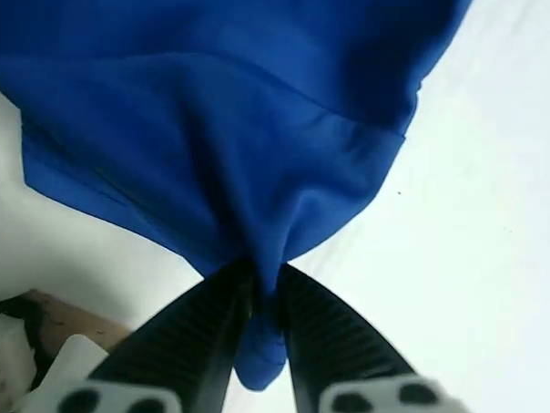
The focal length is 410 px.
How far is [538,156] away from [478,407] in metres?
0.136

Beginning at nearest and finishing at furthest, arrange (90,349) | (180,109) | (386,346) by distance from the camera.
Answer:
(386,346), (180,109), (90,349)

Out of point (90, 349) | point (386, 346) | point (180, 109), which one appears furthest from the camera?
point (90, 349)

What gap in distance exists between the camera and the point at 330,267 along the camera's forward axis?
0.183m

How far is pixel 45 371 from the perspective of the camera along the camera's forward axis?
0.183m

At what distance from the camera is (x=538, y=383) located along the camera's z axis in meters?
0.216

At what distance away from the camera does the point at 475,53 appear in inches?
6.36

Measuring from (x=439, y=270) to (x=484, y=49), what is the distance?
0.096 m

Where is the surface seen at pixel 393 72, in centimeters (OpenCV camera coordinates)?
(4.5, -5.0, 15.4)

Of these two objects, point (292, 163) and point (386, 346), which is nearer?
point (386, 346)

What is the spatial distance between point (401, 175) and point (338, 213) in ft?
0.117

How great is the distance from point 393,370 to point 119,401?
0.053m

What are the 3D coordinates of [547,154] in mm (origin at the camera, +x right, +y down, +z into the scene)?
(120, -23, 177)

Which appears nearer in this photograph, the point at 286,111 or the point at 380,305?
the point at 286,111

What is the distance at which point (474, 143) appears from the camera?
172mm

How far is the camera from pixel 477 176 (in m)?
0.177

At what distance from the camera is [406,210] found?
0.585 feet

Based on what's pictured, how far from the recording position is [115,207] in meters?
0.157

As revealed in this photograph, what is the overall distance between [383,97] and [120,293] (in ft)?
0.441

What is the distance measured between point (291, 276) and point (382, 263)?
0.071 metres

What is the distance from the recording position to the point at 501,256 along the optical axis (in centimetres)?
19.0

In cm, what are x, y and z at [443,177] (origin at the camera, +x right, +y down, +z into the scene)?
(7.3, -1.3, 17.5)
